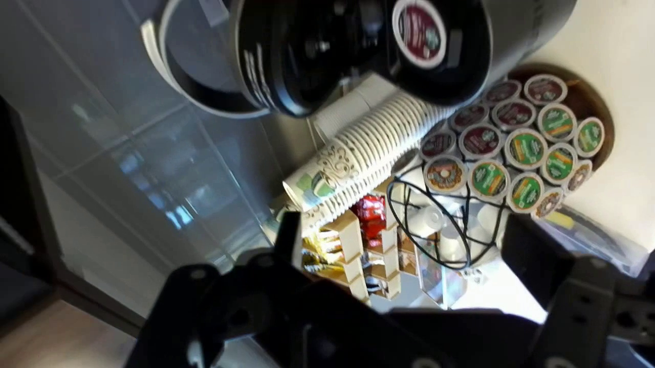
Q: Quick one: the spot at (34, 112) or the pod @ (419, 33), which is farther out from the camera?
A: the spot at (34, 112)
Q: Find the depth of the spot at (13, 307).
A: 27.4 centimeters
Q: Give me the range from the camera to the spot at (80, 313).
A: 30.1 centimeters
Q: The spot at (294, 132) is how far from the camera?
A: 81.9 centimeters
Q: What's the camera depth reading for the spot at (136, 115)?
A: 59.8 centimeters
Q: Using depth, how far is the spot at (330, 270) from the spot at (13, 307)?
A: 73.6 centimeters
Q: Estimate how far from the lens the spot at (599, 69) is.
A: 46.6 centimeters
